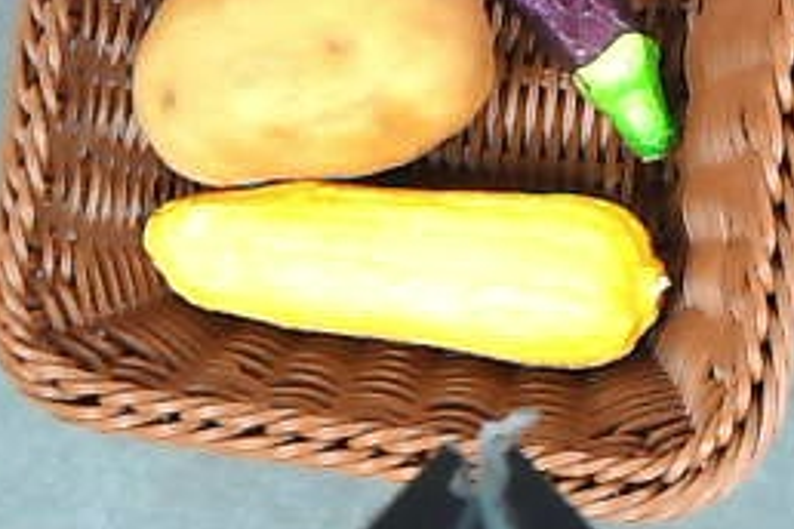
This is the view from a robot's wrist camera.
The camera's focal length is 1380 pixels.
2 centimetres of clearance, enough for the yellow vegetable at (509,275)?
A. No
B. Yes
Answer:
A
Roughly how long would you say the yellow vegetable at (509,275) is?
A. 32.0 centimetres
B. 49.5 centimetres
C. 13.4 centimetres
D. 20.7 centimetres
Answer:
C
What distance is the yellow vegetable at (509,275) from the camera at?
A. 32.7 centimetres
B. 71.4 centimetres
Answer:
A
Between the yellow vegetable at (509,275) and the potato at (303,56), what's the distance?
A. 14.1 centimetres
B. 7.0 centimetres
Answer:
B
